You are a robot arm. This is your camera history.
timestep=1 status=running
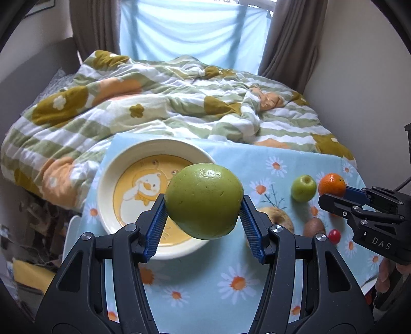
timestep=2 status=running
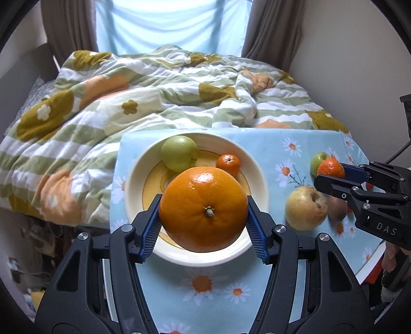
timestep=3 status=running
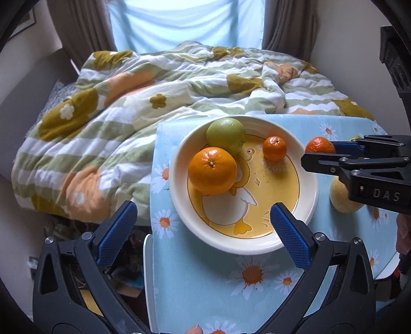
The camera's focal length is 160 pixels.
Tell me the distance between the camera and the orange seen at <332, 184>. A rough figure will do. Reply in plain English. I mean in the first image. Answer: About 5 inches.
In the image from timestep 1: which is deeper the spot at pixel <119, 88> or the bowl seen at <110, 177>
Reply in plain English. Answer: Looks like the spot at pixel <119, 88>.
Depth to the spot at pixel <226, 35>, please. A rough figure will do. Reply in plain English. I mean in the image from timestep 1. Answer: It's about 42 inches away.
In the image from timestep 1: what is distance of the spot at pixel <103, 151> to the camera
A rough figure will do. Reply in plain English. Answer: Somewhere near 19 inches.
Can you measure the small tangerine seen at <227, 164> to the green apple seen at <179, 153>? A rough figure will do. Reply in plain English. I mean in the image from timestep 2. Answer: About 3 inches.
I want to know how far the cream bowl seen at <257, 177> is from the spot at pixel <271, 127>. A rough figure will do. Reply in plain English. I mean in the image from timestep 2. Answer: I get 16 inches.
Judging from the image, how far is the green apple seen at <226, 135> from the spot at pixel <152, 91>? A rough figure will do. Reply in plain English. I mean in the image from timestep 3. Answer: 20 inches or so.
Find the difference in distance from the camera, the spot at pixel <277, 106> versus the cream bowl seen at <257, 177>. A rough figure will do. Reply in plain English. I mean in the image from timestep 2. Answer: Roughly 20 inches farther from the camera.
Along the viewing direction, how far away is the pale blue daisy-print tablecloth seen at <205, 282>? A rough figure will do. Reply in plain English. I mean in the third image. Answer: It's roughly 6 inches from the lens.
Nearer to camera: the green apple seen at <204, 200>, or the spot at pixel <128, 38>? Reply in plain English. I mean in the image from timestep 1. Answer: The green apple seen at <204, 200>, it seems.
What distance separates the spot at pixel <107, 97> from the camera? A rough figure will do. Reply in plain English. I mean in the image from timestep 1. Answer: That's 25 inches.
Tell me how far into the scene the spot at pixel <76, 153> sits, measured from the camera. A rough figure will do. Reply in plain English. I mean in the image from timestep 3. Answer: The depth is 18 inches.
